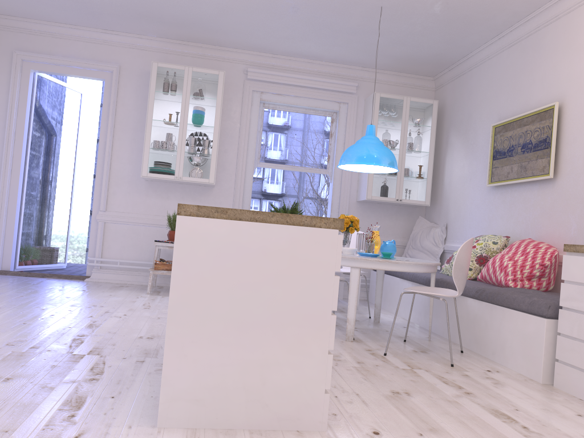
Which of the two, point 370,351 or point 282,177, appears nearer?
point 370,351

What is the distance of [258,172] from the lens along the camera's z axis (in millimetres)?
9602

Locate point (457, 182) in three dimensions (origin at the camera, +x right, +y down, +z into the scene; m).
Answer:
(1.90, -0.42, 5.83)

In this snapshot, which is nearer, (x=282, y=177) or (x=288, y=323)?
(x=288, y=323)

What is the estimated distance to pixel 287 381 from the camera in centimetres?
197

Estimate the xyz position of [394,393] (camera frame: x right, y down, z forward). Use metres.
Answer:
(0.52, 0.89, 2.57)

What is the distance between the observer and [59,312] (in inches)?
153

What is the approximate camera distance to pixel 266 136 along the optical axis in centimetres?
642

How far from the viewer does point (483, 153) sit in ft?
17.4

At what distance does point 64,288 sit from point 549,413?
4.43 meters

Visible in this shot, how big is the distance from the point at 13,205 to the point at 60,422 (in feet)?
15.4

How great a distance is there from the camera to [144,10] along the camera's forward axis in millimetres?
5255

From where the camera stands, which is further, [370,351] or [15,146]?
[15,146]

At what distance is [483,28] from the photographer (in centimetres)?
498

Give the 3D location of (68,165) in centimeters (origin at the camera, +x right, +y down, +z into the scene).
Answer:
(-298, -71, 674)

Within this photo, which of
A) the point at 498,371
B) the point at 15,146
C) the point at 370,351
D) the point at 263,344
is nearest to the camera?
the point at 263,344

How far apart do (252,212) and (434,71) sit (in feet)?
16.8

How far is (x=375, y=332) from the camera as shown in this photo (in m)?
4.22

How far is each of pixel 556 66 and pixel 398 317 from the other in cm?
271

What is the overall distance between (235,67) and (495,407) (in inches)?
195

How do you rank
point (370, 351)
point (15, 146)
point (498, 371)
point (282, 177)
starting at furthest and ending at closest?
point (282, 177)
point (15, 146)
point (370, 351)
point (498, 371)

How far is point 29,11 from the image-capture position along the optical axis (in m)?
5.55

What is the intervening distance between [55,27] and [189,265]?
16.9ft
